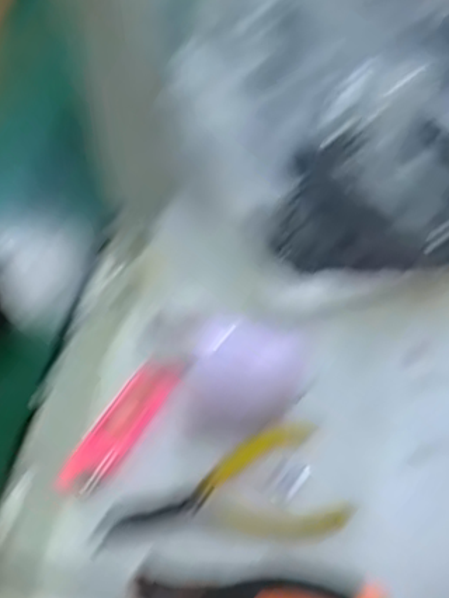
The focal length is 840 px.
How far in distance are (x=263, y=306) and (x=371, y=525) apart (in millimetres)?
142

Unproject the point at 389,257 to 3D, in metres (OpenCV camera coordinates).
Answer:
(0.088, -0.022, 0.462)

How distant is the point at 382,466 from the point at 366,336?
0.247 ft

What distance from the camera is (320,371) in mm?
431

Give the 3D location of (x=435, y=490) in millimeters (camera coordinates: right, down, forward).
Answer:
(100, 91, 398)

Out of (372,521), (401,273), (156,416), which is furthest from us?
(401,273)

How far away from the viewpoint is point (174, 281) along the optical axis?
18.94 inches

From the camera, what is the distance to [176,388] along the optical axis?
0.421 meters

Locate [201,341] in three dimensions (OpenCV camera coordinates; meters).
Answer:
(-0.012, 0.022, 0.433)

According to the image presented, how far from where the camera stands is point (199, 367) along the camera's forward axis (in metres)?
0.424

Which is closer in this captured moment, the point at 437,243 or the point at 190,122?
the point at 437,243

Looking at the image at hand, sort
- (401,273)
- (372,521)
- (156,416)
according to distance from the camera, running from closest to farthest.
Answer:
(372,521) → (156,416) → (401,273)

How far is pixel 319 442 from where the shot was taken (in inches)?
15.99

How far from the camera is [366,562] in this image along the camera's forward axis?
14.23 inches

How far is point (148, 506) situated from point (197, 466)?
31mm

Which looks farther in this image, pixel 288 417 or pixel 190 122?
pixel 190 122

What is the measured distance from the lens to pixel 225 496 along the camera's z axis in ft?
1.297

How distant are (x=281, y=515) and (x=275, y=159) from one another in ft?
0.708

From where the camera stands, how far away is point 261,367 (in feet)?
1.398

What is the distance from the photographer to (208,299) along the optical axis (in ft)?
1.541

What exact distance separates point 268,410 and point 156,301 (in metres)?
0.100

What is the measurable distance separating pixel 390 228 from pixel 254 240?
3.02 inches

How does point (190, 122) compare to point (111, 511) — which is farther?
point (190, 122)
